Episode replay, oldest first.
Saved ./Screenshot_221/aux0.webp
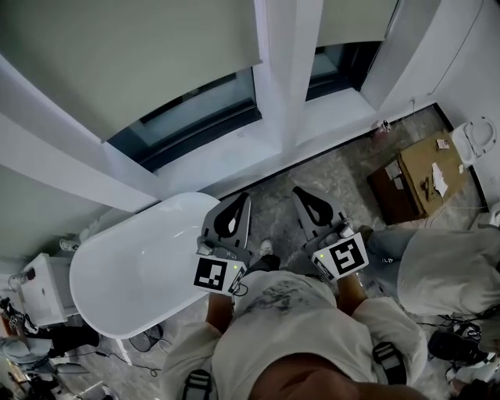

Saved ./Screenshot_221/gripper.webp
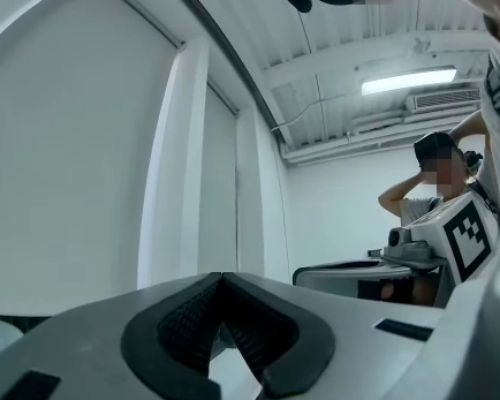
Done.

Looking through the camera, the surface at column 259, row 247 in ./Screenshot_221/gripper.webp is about 1.3 m away.
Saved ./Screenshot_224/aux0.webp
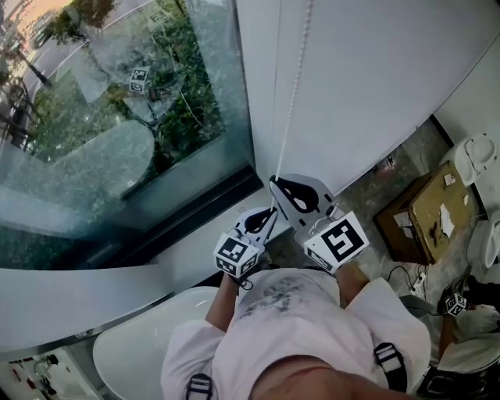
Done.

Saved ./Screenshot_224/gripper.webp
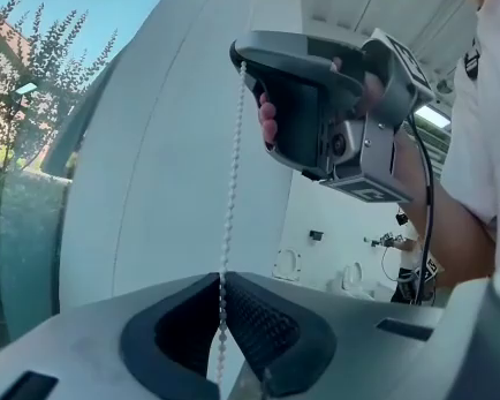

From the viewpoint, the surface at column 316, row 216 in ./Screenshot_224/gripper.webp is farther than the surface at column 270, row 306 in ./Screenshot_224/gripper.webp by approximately 2.5 m.
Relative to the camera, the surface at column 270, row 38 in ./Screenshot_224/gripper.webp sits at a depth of 0.1 m.
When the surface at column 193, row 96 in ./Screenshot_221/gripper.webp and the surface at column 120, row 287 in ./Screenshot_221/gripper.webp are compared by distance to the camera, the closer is the surface at column 120, row 287 in ./Screenshot_221/gripper.webp.
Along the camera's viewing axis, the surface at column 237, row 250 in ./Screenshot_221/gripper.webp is 1.3 m out.
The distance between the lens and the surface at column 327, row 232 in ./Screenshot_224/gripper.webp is 2.6 m.
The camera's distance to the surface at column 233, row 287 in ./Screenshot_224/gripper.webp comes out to 0.1 m.
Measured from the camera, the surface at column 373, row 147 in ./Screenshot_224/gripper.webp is 0.1 m away.
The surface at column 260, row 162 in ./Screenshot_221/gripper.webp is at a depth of 1.4 m.
